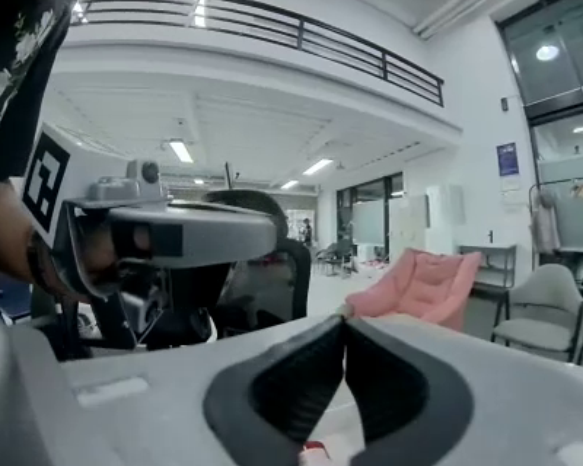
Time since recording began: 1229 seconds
**Question:** Estimate depth: the pink seat near (417, 277). Give it in m.
**Answer:** 1.46

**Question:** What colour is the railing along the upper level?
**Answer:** Black

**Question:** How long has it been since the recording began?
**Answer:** 1229 seconds

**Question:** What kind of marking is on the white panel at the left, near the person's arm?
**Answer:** It has a black diamond-like square with a white geometric shape inside it.

**Question:** So how far is the point at (303, 48) from the point at (496, 67), in m?
**Answer:** 3.03

**Question:** How far from the point at (475, 60) is the pink seat near (417, 277), in m?
**Answer:** 3.88

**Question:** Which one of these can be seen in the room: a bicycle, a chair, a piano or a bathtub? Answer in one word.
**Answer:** Chair

